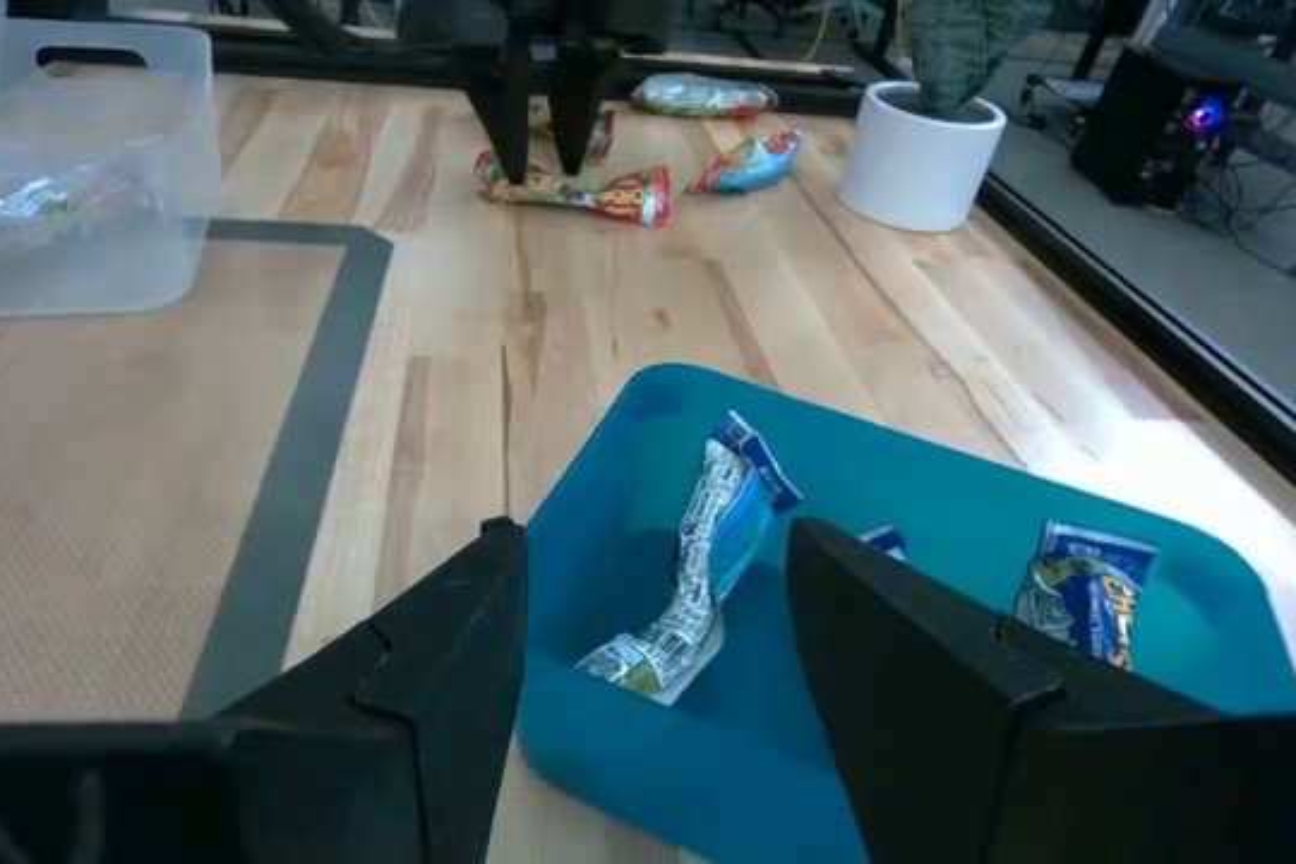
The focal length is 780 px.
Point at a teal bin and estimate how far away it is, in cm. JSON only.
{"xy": [709, 769], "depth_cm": 17.5}
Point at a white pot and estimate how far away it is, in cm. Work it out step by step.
Pixel: (918, 166)
Edges: (853, 142), (984, 174)
Size in pixels = sqrt((984 - 853)^2 + (174 - 142)^2) = 135 px
Real size: about 8.9 cm
Depth = focal length * real size / size in pixels = 780 * 8.9 / 135 = 51.4 cm
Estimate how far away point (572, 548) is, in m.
0.237
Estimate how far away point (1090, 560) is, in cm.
22.1
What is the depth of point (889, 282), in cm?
47.7
